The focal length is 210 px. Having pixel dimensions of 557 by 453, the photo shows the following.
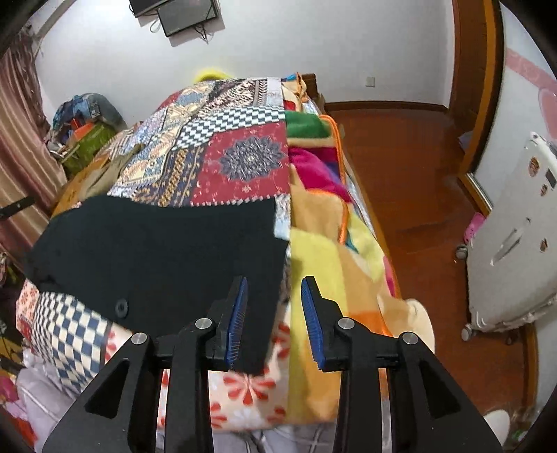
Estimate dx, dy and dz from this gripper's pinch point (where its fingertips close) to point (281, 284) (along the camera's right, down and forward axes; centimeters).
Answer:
(0.8, 1.3, 7.2)

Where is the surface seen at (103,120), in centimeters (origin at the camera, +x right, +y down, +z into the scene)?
(-146.5, -96.2, 124.0)

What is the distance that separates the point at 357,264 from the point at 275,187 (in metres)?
0.173

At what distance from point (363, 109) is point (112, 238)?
1903 millimetres

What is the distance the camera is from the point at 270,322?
171 millimetres

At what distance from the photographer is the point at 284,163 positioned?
0.360 m

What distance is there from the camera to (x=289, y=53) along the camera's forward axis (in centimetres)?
116.1

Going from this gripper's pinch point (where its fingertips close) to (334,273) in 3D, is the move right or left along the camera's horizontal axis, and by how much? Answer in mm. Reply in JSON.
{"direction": "right", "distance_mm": 61}

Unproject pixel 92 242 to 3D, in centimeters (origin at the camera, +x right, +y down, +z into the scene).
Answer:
(-29.0, 1.7, 25.8)

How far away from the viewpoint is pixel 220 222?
0.267 m

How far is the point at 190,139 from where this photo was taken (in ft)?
1.444

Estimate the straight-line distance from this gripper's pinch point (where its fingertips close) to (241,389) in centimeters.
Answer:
9.5

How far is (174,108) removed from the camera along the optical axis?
665 millimetres

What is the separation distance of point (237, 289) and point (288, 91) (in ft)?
2.212

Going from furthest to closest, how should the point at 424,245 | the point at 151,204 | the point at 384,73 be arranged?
1. the point at 384,73
2. the point at 424,245
3. the point at 151,204

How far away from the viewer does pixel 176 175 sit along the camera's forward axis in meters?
0.381

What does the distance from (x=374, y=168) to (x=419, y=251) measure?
0.550 meters

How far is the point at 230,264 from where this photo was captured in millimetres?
218

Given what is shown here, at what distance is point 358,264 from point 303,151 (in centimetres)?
26.4

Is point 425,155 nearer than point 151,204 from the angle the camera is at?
No

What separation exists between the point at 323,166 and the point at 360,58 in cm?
153.2

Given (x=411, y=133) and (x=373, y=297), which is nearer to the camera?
(x=373, y=297)

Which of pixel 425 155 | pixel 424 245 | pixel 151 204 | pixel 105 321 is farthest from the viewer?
pixel 425 155

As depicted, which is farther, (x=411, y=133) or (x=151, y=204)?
(x=411, y=133)

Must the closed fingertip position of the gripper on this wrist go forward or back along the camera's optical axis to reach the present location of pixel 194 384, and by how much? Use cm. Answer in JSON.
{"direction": "back", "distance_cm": 8.1}

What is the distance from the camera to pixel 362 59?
3.787 feet

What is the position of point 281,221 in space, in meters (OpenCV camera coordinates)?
(0.010, -0.013, 0.263)
